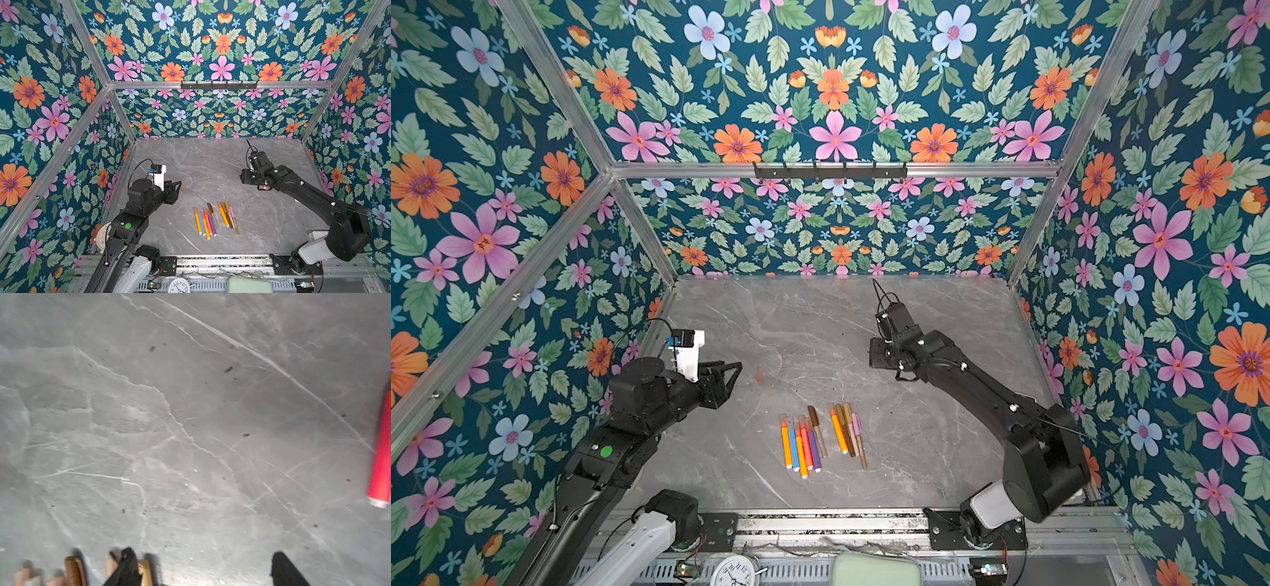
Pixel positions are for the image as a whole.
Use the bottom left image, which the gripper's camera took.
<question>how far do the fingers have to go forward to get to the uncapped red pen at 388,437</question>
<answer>11.3 cm</answer>
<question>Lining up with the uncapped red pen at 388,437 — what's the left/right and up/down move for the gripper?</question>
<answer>16.3 cm right, then 0.1 cm up</answer>
